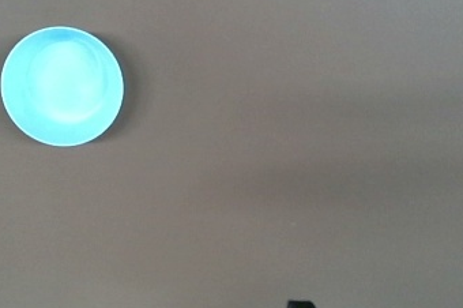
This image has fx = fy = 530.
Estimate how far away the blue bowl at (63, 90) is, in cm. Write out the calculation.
Actual size ≈ 12.2 cm
Opposite edges: (18, 42), (105, 129)
Apparent size = √((105 - 18)² + (129 - 42)²) = 123 px
Distance = focal length · actual size / apparent size = 530 · 12.2 / 123 = 52.6 cm
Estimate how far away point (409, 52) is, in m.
0.575
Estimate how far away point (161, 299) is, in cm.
62.6
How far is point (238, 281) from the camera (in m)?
0.626
